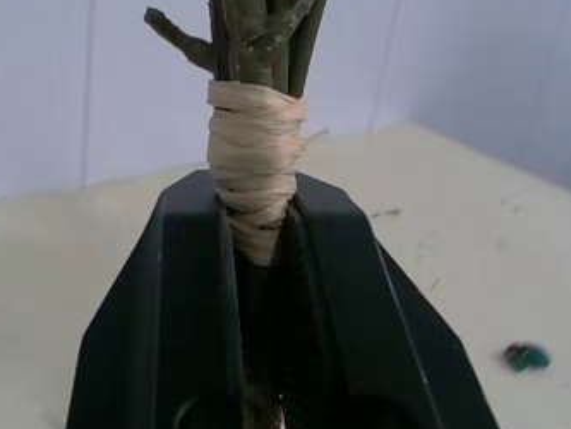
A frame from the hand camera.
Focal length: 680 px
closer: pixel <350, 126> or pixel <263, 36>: pixel <263, 36>
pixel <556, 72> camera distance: 1032 millimetres
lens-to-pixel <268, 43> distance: 77 millimetres
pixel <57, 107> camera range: 549 millimetres
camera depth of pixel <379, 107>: 828 millimetres
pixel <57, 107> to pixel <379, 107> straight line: 415 millimetres
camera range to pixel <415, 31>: 807 millimetres
